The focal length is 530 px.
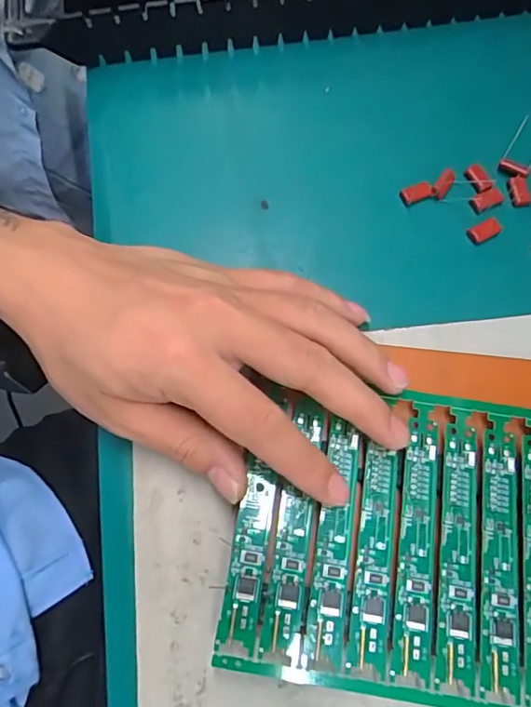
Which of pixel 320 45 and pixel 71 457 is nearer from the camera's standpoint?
pixel 320 45

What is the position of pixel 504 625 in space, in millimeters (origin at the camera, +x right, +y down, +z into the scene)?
(93, 106, 207)

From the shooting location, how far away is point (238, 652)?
0.663 feet

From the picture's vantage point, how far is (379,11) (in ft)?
1.046

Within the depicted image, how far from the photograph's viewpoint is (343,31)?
0.326 metres

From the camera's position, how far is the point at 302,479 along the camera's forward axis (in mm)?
204

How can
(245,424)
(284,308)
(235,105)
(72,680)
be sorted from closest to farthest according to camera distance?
(245,424) < (284,308) < (235,105) < (72,680)

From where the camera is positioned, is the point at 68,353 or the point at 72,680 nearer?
the point at 68,353

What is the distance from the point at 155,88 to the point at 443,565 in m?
0.301

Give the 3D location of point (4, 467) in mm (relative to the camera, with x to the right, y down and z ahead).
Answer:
(-209, 91, 424)

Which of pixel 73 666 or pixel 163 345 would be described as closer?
pixel 163 345

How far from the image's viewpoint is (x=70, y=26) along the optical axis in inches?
11.55

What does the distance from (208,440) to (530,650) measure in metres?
0.149

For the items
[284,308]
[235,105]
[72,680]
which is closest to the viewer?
[284,308]

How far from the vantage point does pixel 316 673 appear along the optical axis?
0.200 meters

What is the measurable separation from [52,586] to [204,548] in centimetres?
21.6

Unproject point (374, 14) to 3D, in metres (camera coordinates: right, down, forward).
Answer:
(0.066, -0.205, 0.320)

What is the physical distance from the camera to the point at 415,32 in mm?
329

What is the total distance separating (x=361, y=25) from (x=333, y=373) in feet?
0.792

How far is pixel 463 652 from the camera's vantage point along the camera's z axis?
20.3 cm

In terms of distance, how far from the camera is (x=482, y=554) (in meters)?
0.216

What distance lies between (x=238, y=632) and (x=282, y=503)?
0.051 m

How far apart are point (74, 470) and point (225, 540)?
9.14 inches
